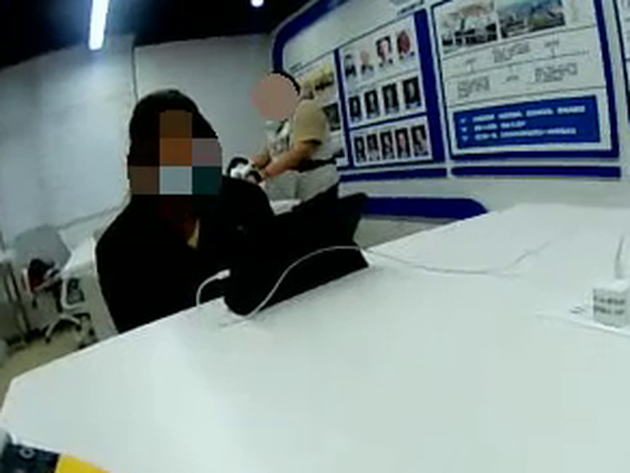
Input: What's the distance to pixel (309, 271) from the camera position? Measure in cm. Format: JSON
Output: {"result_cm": 67.1}
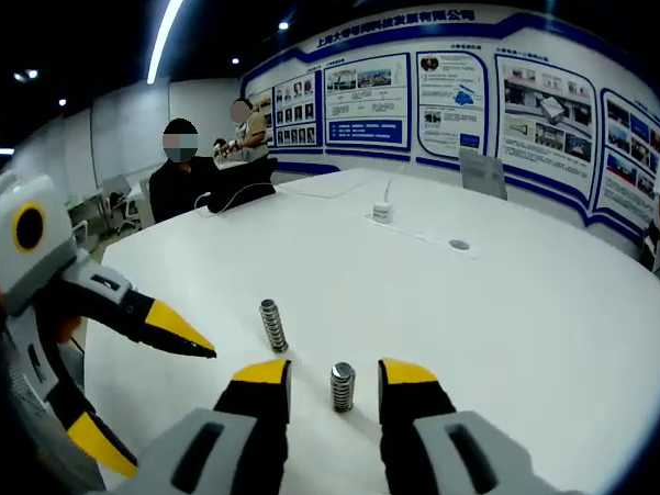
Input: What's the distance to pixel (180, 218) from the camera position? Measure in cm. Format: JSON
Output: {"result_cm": 58.5}
